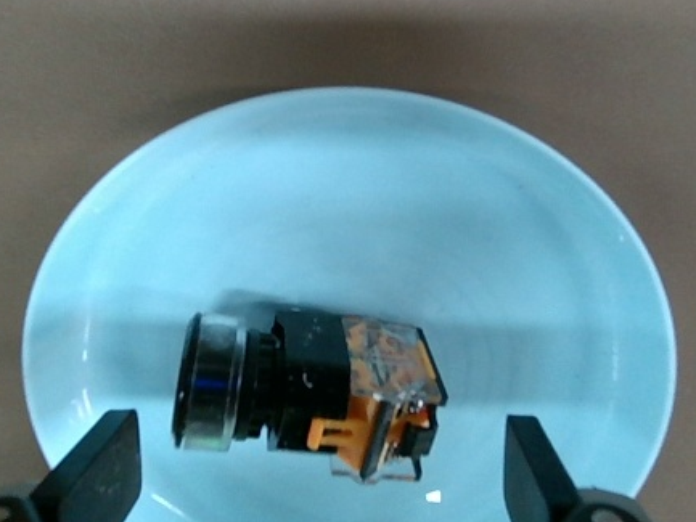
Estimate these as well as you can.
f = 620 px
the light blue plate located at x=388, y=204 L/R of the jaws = right
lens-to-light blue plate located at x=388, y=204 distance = 17 cm
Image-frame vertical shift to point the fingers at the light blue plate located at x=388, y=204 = up
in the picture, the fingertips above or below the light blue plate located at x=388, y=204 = below
